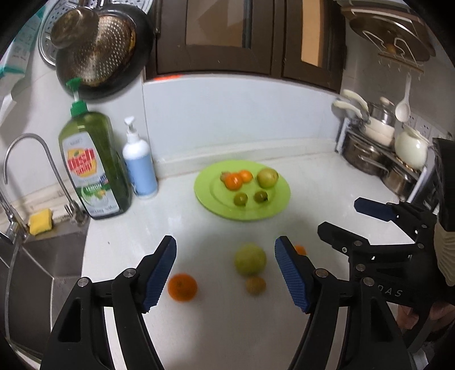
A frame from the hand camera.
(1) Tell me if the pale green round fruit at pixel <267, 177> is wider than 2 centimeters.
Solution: Yes
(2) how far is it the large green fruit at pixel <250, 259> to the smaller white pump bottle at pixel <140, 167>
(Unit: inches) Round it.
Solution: 10 inches
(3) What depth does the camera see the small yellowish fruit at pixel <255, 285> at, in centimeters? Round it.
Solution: 22 centimeters
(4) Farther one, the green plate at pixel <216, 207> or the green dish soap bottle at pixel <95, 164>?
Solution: The green plate
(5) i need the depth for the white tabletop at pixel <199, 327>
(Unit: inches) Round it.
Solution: 7 inches
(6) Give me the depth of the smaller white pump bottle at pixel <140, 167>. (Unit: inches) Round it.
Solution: 13 inches
